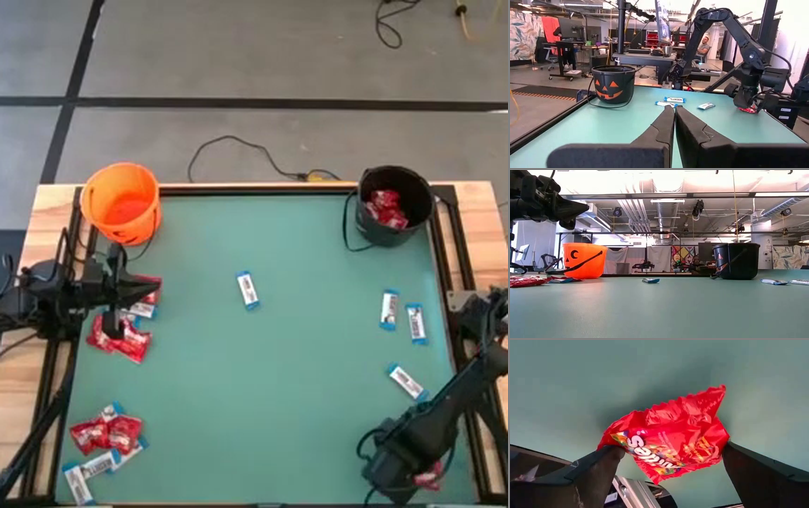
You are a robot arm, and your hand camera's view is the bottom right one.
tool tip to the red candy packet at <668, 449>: 2.2 centimetres.
